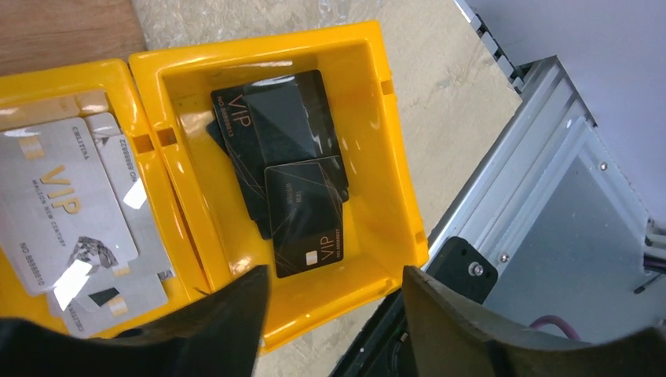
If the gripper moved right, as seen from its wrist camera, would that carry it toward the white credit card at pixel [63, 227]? no
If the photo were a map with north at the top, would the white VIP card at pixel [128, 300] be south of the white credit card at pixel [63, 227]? yes
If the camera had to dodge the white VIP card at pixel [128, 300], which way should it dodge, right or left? right
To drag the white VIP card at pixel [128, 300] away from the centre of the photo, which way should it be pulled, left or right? left
